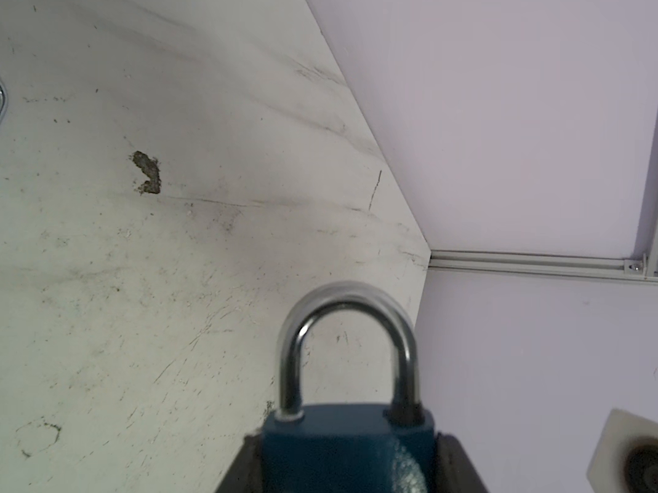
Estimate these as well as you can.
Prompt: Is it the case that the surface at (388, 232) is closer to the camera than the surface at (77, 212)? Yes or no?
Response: No.

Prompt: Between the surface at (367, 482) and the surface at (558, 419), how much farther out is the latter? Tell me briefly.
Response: About 23.0 inches further away.

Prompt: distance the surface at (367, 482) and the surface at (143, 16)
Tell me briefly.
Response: Close to 13.0 inches.

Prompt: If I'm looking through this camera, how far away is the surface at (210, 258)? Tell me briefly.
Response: Its depth is about 14.4 inches.

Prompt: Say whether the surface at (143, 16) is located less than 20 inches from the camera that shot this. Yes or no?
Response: Yes.

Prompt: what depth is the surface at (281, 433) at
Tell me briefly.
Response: About 3.6 inches from the camera.

